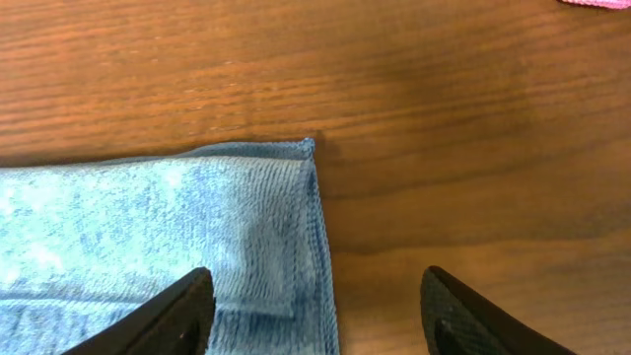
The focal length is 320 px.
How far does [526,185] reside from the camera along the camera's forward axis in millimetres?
147

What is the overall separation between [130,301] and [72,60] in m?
0.138

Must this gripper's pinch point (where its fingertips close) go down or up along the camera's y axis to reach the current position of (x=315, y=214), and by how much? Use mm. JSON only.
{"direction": "up", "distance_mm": 19}

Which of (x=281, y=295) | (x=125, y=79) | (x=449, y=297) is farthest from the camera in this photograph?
(x=125, y=79)

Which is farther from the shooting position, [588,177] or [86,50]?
[86,50]

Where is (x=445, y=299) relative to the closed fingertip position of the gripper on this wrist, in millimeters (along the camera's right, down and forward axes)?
(32, -5, -19)

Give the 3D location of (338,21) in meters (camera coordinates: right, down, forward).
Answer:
(0.014, -0.084, 0.174)

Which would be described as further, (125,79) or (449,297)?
(125,79)

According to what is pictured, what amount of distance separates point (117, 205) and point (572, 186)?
0.200 meters

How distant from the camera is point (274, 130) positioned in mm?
160

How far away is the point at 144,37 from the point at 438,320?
0.196 meters

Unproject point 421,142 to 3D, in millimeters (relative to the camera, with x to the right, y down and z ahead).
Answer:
(53, -16, 154)

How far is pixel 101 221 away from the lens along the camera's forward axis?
0.130 metres

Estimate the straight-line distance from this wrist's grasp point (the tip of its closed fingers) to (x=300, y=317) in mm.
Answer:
37

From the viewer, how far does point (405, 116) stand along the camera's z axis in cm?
15.8

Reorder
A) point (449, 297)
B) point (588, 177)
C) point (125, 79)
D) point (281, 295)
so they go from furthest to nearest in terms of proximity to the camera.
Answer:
point (125, 79) > point (588, 177) > point (281, 295) > point (449, 297)

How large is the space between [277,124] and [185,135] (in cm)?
4.7

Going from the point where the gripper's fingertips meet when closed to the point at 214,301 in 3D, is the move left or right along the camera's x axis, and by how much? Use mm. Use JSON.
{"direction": "left", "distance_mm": 31}

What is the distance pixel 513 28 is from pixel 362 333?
17.1 centimetres

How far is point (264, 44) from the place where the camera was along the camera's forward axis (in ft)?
0.565

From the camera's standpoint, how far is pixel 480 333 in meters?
0.061

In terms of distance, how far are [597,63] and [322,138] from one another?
144 mm

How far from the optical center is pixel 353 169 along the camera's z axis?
15.3cm

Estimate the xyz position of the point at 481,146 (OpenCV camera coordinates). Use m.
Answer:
(0.081, -0.014, 0.152)

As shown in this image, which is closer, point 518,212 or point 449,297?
point 449,297

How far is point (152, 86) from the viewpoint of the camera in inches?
6.67

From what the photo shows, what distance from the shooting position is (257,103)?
0.164 m
